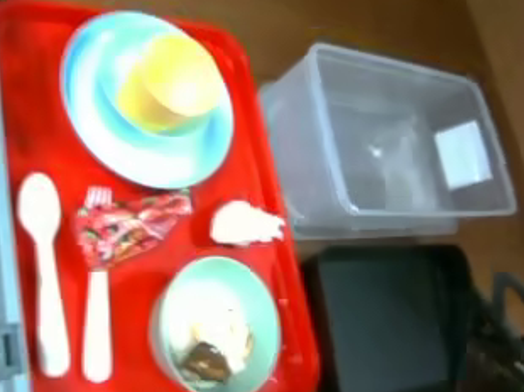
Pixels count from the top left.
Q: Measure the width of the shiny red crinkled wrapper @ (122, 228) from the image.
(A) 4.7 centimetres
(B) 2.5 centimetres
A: A
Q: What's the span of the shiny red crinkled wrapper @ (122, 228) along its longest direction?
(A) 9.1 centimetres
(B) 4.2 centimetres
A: A
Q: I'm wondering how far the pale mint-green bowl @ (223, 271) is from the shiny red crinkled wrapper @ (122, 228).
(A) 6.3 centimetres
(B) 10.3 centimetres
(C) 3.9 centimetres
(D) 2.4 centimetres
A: B
